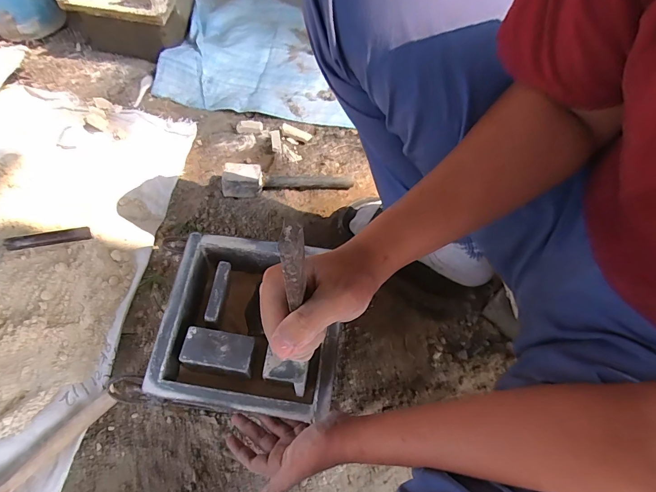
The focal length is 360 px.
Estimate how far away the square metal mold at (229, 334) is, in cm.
52.5
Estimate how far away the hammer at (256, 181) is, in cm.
72.7
